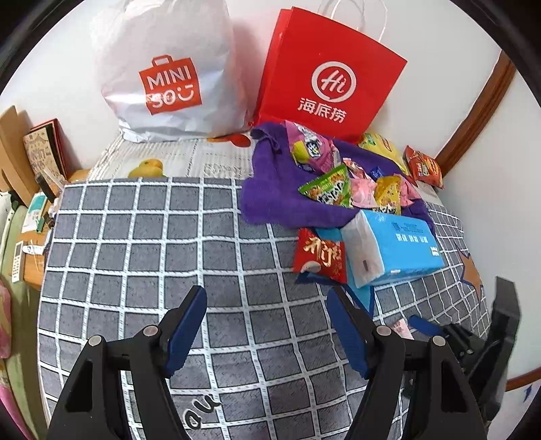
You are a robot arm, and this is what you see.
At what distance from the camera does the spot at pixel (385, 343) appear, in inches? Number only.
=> 2.5
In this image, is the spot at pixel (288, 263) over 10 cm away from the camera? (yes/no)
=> yes
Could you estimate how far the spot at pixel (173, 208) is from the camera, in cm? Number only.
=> 23.3
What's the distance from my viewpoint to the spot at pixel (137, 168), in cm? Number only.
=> 26.0
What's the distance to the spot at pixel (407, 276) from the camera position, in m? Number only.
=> 0.236
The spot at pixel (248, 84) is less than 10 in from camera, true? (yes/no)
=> no
